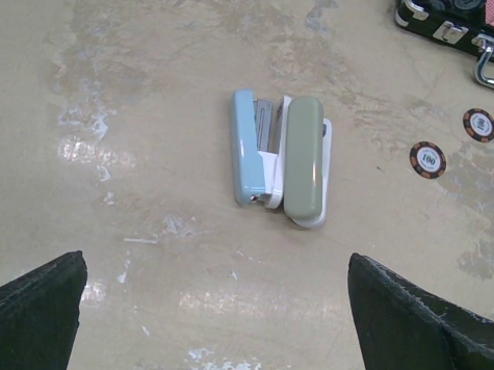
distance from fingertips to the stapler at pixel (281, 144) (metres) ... 0.246
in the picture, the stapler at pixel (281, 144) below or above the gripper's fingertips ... above
